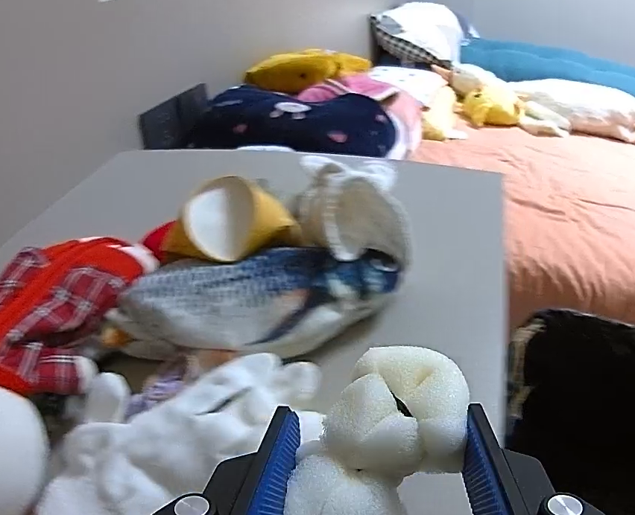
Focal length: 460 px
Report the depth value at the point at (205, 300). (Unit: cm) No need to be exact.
~23 cm

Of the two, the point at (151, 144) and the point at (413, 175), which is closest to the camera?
the point at (413, 175)

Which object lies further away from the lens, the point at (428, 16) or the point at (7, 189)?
the point at (428, 16)

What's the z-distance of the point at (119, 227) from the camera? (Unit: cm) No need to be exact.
~41 cm

